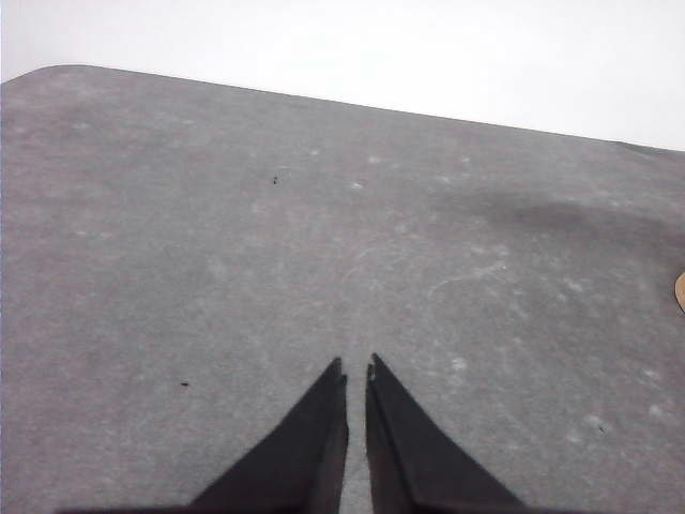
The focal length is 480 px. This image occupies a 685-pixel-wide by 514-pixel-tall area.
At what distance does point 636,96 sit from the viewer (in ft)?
2.27

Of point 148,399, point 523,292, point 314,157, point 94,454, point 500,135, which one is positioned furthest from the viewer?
point 500,135

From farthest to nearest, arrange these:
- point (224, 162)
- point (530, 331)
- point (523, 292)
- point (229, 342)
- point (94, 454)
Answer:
point (224, 162)
point (523, 292)
point (530, 331)
point (229, 342)
point (94, 454)

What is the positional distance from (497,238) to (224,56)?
467 millimetres

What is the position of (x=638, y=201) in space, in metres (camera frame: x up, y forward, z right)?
(0.060, 0.541, 0.312)

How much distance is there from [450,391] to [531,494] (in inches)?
2.51

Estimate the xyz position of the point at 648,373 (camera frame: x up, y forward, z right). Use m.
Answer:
(-0.074, 0.307, 0.183)

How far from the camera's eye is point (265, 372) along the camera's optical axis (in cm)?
26.4

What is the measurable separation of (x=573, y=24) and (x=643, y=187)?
23.8cm

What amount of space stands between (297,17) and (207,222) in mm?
389

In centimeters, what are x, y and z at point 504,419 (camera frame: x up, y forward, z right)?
(-8.7, 26.0, 7.9)

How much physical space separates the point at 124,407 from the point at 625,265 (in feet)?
1.29

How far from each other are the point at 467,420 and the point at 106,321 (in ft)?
0.68

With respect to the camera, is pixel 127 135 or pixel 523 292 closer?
pixel 523 292

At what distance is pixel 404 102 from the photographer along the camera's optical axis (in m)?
0.70

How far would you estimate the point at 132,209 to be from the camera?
381 millimetres

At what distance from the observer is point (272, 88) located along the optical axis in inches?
27.25

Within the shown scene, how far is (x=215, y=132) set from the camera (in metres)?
0.54

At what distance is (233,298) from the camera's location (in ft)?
1.02

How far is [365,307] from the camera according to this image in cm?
32.2

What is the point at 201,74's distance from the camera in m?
0.68

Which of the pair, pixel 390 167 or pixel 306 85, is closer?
pixel 390 167

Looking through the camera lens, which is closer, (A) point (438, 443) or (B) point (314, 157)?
(A) point (438, 443)
